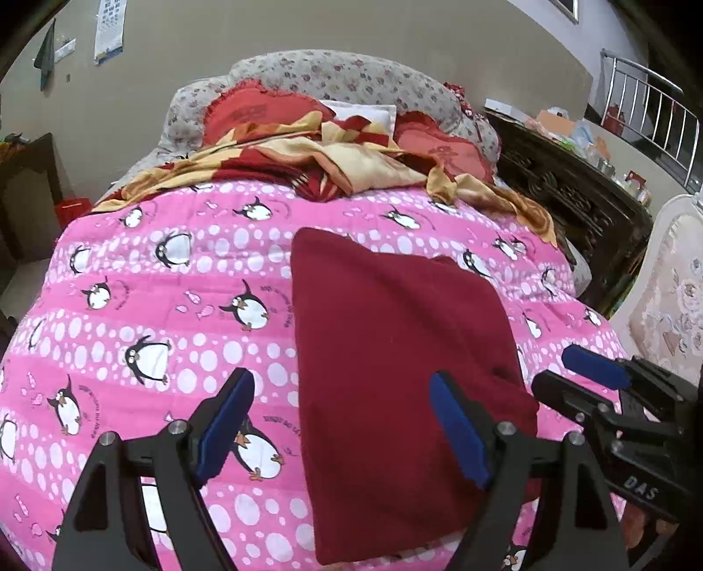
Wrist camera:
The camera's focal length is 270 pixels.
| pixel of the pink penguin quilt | x=167, y=307 |
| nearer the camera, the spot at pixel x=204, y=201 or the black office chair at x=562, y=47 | Not in the image. |
